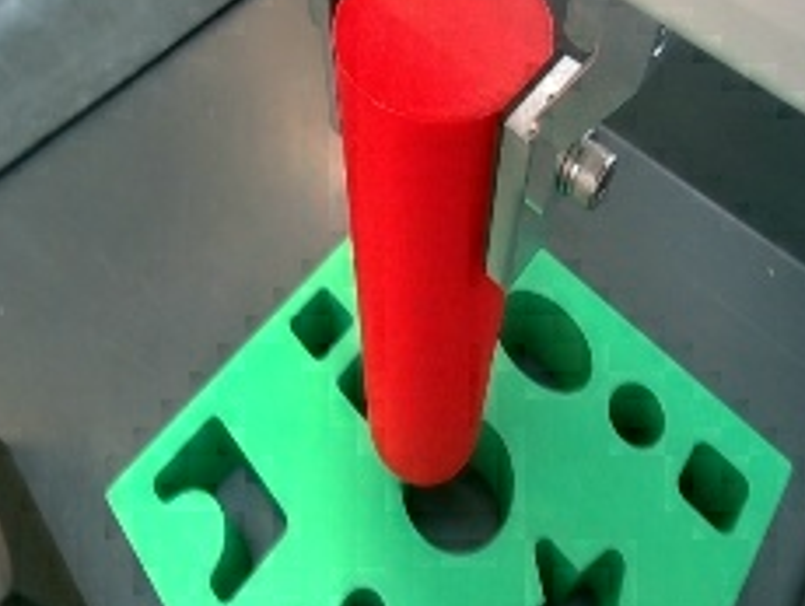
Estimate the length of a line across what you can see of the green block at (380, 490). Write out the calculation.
Physical size ≈ 31.2 cm
Edges: (110, 490), (782, 490)
Size in pixels = 782 - 110 = 672 px
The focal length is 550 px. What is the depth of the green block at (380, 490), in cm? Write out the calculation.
Distance from the camera = focal length × physical size / size in pixels = 550 × 31.2 / 672 = 25.5 cm
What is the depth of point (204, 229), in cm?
39.4
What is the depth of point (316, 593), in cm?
23.4
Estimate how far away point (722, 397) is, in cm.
32.1
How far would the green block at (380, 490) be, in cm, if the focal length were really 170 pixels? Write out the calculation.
Distance from the camera = focal length × physical size / size in pixels = 170 × 31.2 / 672 = 7.9 cm
